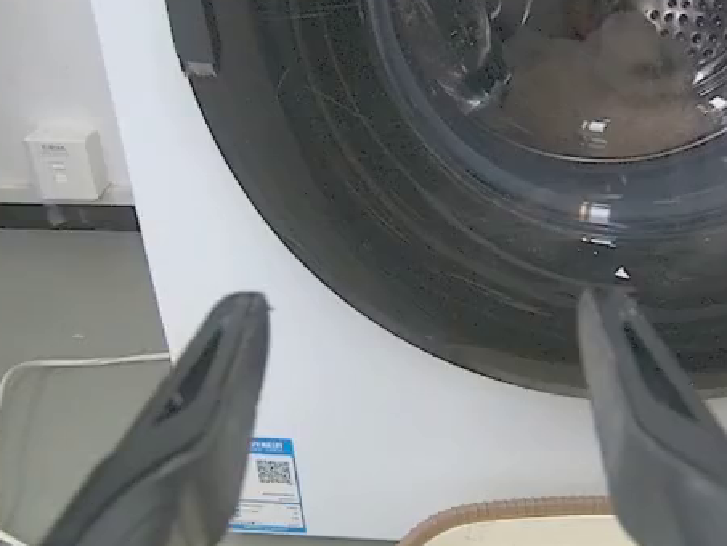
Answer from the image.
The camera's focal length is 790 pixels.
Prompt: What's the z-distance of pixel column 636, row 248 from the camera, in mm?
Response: 447mm

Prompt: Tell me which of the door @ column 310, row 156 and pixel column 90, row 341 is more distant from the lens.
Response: pixel column 90, row 341

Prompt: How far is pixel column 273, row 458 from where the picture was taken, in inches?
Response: 24.2in

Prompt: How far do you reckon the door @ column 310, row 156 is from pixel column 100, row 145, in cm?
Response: 79.1cm

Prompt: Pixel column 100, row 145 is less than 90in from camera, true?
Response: yes

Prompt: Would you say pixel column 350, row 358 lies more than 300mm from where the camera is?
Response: yes

